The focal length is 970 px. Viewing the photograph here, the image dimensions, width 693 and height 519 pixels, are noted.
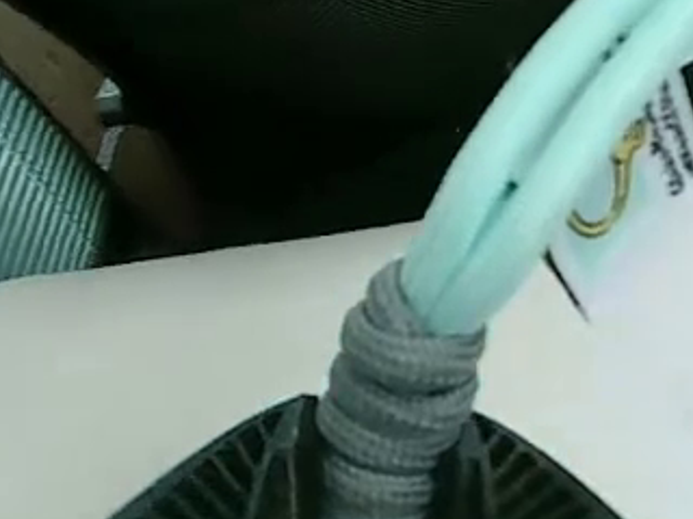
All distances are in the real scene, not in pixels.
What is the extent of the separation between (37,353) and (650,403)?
29.4 cm

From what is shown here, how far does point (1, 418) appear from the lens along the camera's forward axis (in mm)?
475

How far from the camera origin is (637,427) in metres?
0.384

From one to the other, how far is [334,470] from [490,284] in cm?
3.3

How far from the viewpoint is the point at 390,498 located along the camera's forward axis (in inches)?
5.00

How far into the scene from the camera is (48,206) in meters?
1.368

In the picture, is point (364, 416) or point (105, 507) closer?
point (364, 416)

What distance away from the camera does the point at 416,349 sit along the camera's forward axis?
12.1 cm

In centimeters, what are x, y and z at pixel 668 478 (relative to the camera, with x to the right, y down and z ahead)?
(12.4, 8.5, 36.9)

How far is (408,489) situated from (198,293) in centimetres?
36.8

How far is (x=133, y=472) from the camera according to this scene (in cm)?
43.8

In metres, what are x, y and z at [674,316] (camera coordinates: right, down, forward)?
(0.140, 0.024, 0.407)

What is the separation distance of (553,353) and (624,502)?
72 millimetres

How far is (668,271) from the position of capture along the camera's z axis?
1.378ft

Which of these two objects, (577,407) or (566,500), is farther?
(577,407)

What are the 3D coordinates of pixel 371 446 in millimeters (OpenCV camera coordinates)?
(3, 24, 125)

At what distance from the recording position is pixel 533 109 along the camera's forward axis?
0.113 meters

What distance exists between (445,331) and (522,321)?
311 millimetres

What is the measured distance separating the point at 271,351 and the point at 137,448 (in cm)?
7.3

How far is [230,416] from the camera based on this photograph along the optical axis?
440 millimetres

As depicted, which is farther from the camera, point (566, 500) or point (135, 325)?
point (135, 325)
